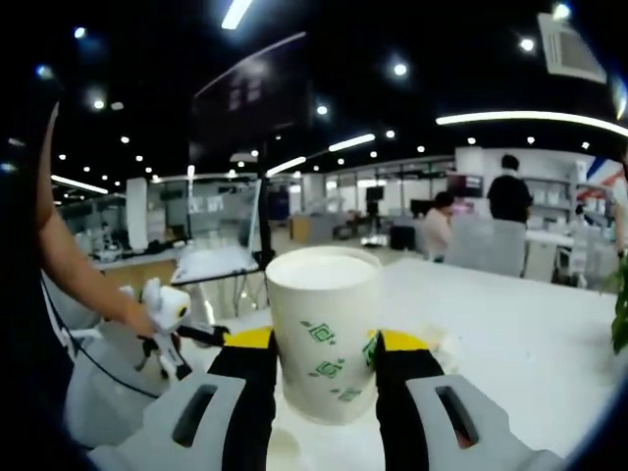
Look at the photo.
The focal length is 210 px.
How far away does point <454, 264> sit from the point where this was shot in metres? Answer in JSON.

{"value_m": 0.950}

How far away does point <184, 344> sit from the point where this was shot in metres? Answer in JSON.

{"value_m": 0.392}

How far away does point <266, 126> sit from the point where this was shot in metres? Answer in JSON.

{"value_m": 0.503}

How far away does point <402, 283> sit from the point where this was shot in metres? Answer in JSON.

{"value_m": 0.795}

